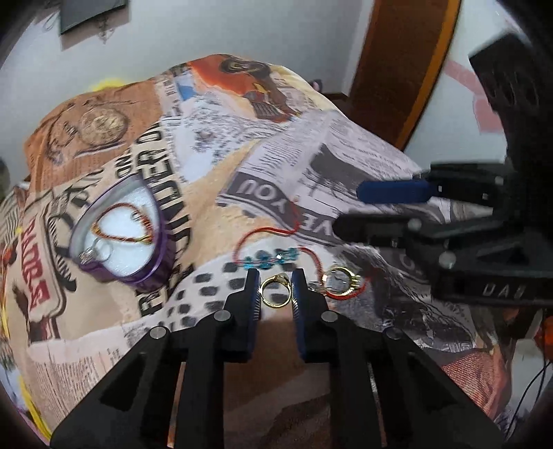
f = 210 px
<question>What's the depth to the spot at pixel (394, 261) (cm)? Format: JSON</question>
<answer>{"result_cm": 13.6}</answer>
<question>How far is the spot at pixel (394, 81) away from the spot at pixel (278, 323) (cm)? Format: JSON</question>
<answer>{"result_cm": 198.5}</answer>
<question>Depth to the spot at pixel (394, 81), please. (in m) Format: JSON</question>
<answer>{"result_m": 1.292}</answer>
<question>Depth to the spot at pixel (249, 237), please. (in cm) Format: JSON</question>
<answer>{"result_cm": 13.8}</answer>
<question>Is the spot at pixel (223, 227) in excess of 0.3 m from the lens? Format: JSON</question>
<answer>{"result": false}</answer>
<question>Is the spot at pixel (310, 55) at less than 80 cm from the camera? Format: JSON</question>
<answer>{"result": false}</answer>
